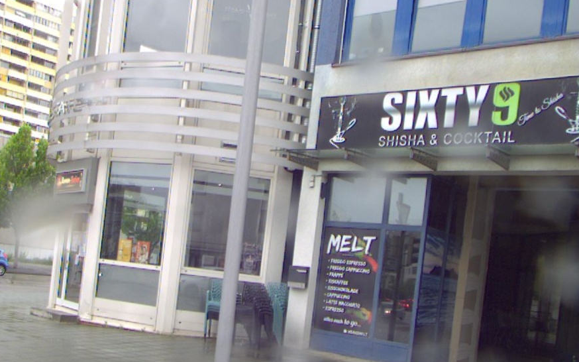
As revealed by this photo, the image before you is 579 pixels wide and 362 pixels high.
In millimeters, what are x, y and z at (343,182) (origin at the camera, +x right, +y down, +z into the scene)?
(928, 53, 11884)

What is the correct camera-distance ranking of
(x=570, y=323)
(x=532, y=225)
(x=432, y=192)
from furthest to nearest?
(x=532, y=225), (x=570, y=323), (x=432, y=192)

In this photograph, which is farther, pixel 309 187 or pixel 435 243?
pixel 309 187

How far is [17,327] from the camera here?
10.8 m

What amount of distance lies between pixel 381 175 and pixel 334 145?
0.95 m

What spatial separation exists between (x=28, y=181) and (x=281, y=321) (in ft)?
113

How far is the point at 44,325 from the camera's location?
1188 centimetres

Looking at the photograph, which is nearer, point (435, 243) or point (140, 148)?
point (435, 243)

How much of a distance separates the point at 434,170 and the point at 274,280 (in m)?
3.69

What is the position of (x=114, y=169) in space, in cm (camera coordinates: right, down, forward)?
(-353, -24, 1301)

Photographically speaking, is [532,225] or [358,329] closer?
[358,329]

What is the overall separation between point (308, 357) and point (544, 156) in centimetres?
466

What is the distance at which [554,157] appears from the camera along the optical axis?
9.86m

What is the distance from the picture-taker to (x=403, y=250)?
11.0 metres

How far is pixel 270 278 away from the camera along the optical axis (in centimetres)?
1247

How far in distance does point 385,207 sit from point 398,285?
4.20 feet

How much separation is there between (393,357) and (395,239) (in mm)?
1874

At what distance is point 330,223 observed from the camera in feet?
38.8

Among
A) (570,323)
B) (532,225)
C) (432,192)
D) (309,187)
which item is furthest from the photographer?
(532,225)

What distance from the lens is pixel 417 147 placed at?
9.94m

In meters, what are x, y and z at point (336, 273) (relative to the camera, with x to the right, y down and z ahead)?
(0.81, 1.57, 11.61)

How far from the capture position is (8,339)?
30.9 feet

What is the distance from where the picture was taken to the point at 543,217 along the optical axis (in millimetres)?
17508
